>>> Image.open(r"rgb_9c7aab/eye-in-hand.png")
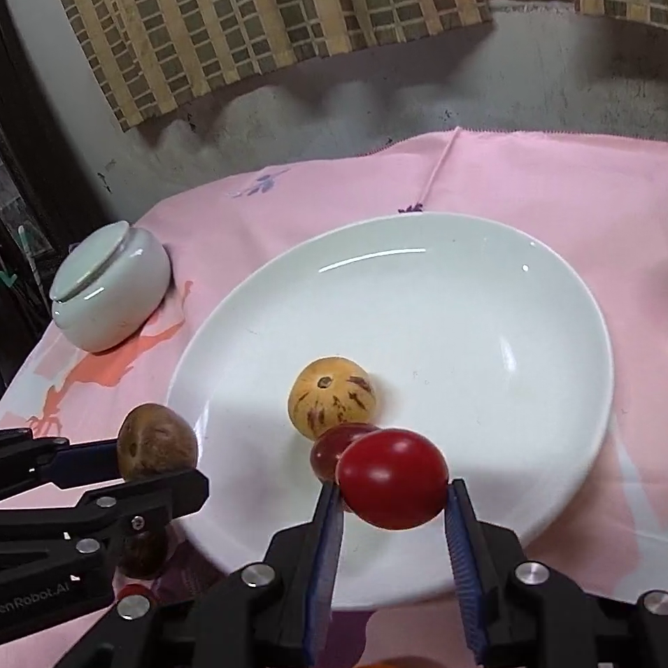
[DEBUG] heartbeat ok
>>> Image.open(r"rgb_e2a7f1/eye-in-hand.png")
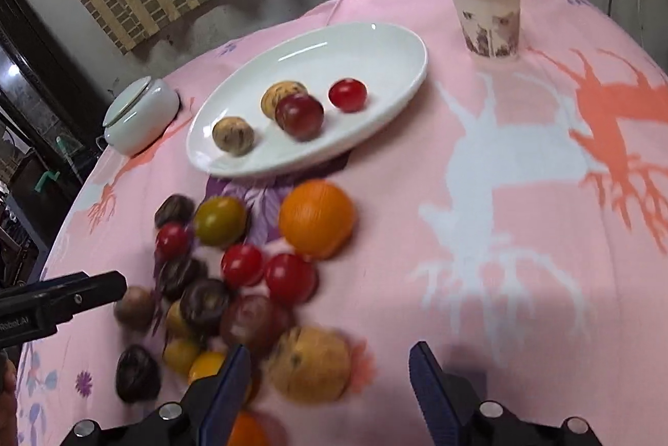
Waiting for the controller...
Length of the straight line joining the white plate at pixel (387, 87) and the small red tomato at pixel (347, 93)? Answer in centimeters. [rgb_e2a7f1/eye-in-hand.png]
4.9
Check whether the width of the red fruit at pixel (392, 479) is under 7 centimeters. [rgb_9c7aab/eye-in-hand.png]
yes
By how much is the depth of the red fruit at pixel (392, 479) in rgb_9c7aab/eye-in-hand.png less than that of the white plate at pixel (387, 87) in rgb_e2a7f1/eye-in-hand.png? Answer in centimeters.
13.9
